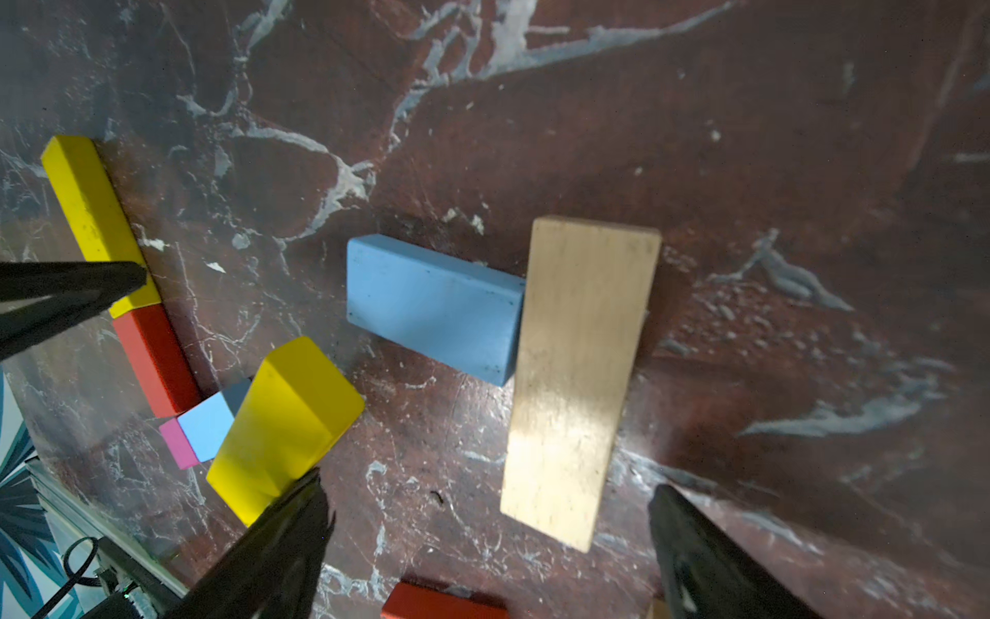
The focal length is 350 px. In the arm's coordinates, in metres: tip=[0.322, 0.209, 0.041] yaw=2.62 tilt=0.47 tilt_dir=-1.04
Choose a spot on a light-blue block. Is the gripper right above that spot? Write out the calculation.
Light-blue block: at (438, 304)
Going straight down, the gripper lands at: (509, 466)
Offset right in the image ≈ -0.022 m
Offset up in the image ≈ 0.048 m
Image right, in the arm's axes = (cos(yaw), sin(yaw)) = (cos(2.62), sin(2.62)) = (-0.867, 0.498)
Image up, in the arm's axes = (-sin(yaw), cos(yaw)) = (-0.498, -0.867)
Move = offset right × image right + offset up × image up = -0.022 × (-0.867, 0.498) + 0.048 × (-0.498, -0.867) = (-0.005, -0.053) m
Target = tip + move = (0.322, 0.209) + (-0.005, -0.053) = (0.317, 0.156) m
Distance to move = √((-0.005)² + (-0.053)²) = 0.053 m
Lined up (within 0.02 m)? 0.053 ≥ 0.02, so no
